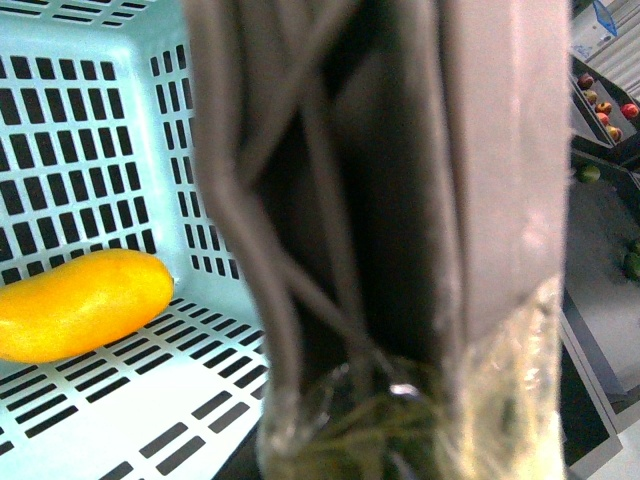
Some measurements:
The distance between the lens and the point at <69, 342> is 24 cm.
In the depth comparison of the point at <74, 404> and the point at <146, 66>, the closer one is the point at <74, 404>.
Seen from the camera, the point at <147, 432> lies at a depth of 21 cm.
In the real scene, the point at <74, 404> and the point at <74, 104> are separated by 20 cm, point to point.
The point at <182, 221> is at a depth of 32 cm.
